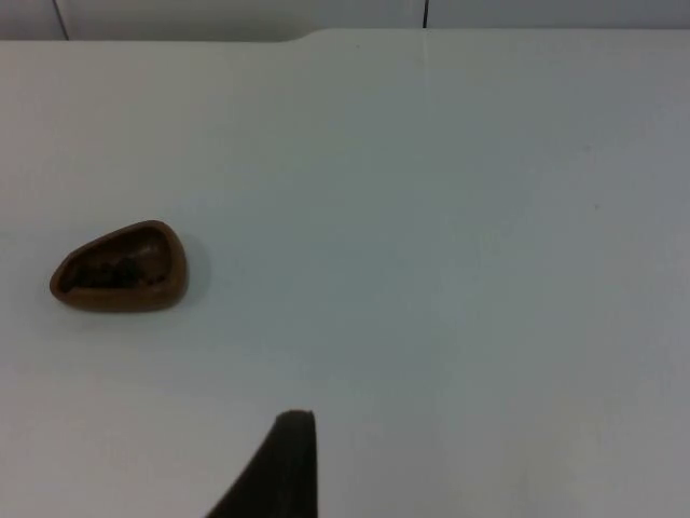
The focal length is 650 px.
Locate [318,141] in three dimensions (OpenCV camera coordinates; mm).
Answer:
(-23, -125, 604)

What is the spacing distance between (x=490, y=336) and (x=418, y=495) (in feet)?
0.42

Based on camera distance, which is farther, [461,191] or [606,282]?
[461,191]

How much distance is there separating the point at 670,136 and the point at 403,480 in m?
0.42

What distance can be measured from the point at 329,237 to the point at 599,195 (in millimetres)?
232

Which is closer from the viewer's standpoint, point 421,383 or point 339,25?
point 421,383

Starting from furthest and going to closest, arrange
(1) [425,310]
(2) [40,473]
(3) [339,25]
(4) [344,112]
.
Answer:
(3) [339,25], (4) [344,112], (1) [425,310], (2) [40,473]

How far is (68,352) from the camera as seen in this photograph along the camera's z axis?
0.46 m

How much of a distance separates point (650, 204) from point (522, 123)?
0.14 metres

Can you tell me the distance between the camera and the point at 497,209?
1.792 feet

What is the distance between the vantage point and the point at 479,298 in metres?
0.49

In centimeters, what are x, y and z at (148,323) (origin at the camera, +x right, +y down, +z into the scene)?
(-14.0, 3.3, 47.3)

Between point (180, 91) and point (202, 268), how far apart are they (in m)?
0.24

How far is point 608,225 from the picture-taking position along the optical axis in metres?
0.53

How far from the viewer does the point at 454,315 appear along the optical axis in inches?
18.73

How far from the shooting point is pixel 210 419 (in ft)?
1.39

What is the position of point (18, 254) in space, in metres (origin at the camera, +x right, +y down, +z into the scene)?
(-0.253, -0.018, 0.517)

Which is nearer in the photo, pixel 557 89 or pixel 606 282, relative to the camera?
pixel 606 282

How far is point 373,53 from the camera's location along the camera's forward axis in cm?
69.7

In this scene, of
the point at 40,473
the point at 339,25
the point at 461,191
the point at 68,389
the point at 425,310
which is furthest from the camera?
the point at 339,25

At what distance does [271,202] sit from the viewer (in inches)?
21.76

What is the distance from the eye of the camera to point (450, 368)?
447mm

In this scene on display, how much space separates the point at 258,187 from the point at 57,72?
0.908ft
